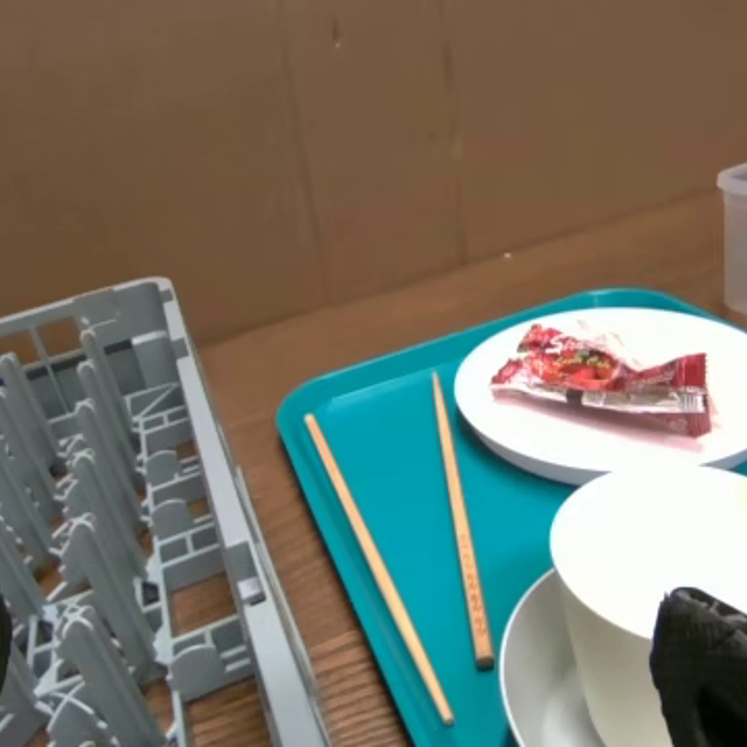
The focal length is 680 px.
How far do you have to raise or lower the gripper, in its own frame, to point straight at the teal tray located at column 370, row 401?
Down 0.152m

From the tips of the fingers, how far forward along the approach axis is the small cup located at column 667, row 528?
0.108m

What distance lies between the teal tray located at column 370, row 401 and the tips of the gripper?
0.378m

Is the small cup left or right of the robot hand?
Right

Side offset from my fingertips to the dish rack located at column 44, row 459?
Left 0.195m

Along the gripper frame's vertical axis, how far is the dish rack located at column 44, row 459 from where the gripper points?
Down 0.178m

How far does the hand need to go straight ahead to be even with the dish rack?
0.310m

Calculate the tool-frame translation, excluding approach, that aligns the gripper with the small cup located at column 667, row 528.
Right 0.112m; down 0.072m

